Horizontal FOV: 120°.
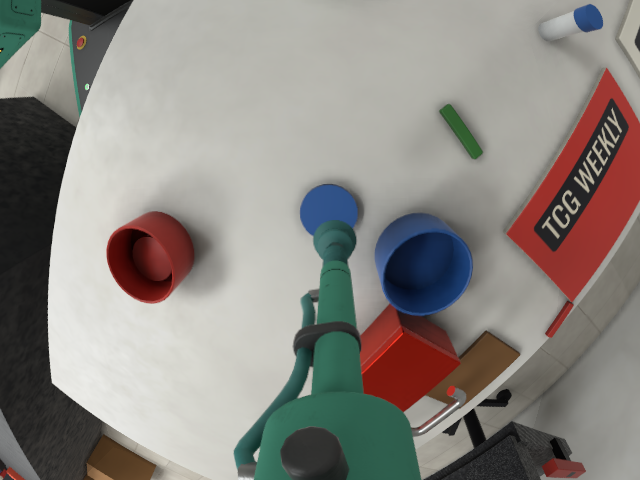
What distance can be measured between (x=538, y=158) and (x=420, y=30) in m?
0.184

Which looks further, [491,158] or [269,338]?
[269,338]

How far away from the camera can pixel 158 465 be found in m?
1.933

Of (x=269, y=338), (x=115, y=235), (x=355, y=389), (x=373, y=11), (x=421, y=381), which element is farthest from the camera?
(x=269, y=338)

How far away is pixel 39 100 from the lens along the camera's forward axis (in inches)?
35.95

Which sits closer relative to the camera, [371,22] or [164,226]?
[371,22]

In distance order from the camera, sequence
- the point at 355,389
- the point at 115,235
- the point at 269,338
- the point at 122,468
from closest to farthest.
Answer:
the point at 355,389 → the point at 115,235 → the point at 269,338 → the point at 122,468

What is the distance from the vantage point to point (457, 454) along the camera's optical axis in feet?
5.374

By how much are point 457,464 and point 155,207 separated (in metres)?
1.232

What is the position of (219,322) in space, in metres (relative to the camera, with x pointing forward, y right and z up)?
(0.358, -0.125, -0.103)

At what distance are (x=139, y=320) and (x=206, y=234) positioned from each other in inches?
7.19

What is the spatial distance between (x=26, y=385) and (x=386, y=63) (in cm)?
117.4

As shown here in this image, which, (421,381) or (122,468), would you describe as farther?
(122,468)

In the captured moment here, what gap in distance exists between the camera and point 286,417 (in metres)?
0.068

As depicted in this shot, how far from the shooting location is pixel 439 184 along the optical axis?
28.7 cm

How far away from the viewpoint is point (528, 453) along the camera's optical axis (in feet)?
2.196

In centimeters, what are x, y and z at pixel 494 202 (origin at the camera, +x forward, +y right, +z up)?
(29.0, 18.6, 4.0)

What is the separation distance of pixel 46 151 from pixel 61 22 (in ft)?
2.404

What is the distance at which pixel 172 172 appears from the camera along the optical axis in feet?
0.962

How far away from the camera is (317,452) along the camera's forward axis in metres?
0.045

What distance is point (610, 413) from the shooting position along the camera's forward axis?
2.981ft

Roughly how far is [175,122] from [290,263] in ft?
0.632

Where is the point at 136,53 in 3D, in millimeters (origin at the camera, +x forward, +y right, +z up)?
(246, -197, 201)
